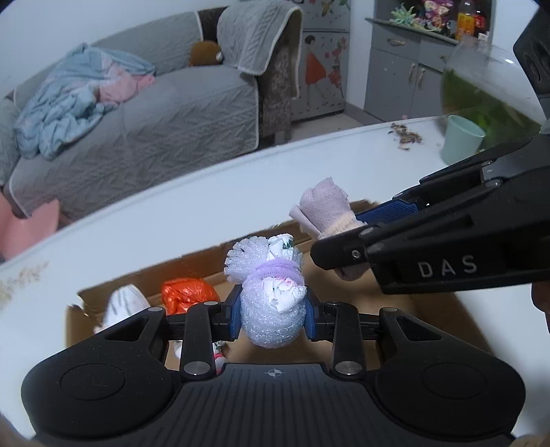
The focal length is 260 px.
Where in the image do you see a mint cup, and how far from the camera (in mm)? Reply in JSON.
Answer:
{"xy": [460, 137], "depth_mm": 303}

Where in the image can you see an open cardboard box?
(345, 285)

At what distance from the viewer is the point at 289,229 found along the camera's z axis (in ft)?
0.735

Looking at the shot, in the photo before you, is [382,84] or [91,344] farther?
[382,84]

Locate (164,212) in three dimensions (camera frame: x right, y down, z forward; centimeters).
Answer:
(-13.6, -2.2, 29.1)

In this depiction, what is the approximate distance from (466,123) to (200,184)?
440 mm

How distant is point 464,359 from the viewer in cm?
5.2

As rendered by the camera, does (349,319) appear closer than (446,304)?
Yes

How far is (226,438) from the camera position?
0.118ft

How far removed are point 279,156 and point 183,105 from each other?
2.083ft

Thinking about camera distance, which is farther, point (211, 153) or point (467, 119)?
point (211, 153)

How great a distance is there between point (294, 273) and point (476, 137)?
1.239ft

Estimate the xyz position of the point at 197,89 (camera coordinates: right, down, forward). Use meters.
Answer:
(-0.288, -0.517, 0.810)

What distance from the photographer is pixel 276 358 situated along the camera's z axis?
0.178 metres

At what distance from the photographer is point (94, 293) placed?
176 millimetres

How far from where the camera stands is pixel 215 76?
87.0cm

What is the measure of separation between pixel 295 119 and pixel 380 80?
0.501 meters

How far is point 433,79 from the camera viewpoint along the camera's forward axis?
802mm

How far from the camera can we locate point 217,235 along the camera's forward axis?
26.6 centimetres
